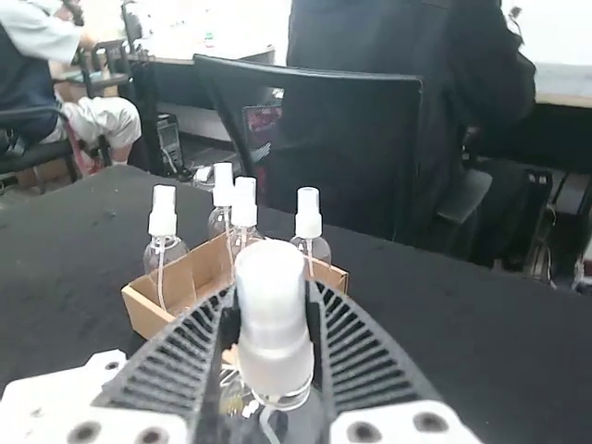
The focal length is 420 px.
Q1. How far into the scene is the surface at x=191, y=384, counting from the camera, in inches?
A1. 3.5 in.

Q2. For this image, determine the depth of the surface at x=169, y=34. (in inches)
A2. 83.1 in or so.

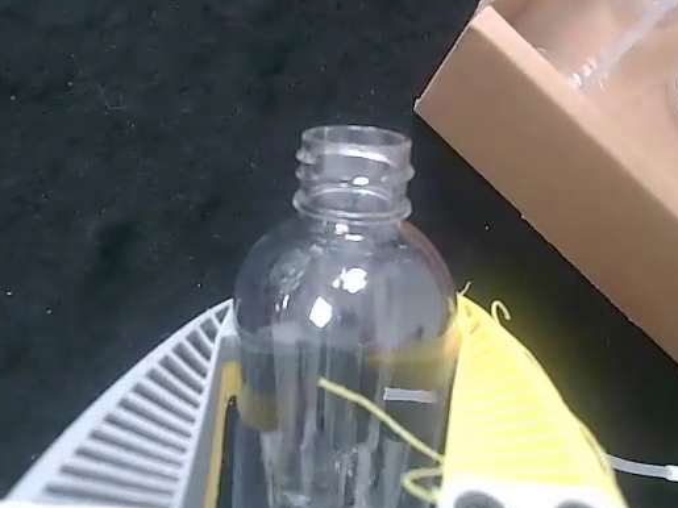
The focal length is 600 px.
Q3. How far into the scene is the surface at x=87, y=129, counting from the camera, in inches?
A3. 7.6 in.

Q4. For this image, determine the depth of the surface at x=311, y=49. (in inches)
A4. 8.4 in or so.

